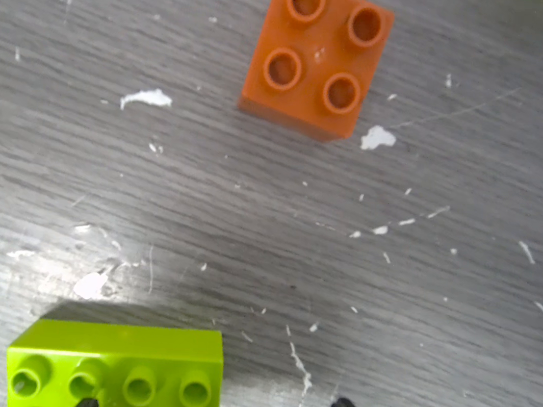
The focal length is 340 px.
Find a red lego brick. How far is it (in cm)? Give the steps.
Location: (325, 30)
Endpoints: (259, 36), (371, 79)
Apparent size = sqrt((371 - 259)**2 + (79 - 36)**2) = 120 px
True size ~ 3.1 cm
Depth = focal length * true size / apparent size = 340 * 3.1 / 120 = 8.8 cm
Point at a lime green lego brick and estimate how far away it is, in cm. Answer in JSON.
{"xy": [148, 370], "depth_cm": 9.7}
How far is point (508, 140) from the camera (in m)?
0.108
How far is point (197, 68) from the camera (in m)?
0.105
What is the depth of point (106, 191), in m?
0.110
